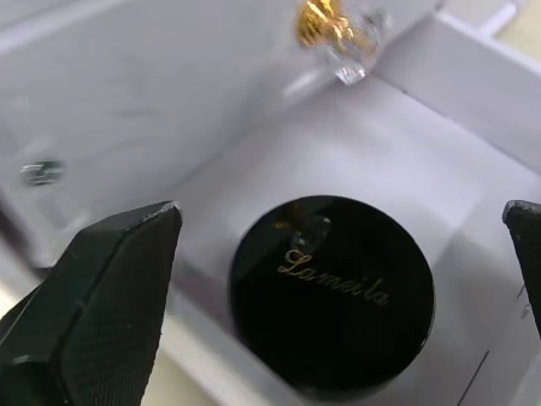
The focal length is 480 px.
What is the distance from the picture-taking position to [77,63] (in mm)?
73

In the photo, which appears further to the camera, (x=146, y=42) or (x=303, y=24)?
(x=303, y=24)

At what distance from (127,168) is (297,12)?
0.05 meters

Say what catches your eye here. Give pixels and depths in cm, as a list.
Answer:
- black round compact (331, 296): 9.6 cm

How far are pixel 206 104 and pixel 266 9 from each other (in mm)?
24

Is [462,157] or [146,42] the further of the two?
[462,157]

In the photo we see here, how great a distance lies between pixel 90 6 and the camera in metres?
0.07

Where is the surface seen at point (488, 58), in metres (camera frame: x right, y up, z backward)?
(0.078, 0.052, -0.161)

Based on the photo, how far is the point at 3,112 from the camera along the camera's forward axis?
0.07m

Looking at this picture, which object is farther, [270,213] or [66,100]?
[270,213]

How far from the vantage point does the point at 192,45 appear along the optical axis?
0.09 m

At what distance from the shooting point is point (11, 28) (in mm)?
63

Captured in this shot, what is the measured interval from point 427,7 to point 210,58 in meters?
0.10

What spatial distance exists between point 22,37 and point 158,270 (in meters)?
0.04

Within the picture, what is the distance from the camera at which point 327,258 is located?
0.10 meters

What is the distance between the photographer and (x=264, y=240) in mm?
101

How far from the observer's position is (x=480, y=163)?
0.18 m

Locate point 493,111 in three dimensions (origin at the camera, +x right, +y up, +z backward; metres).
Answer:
(0.085, 0.035, -0.173)
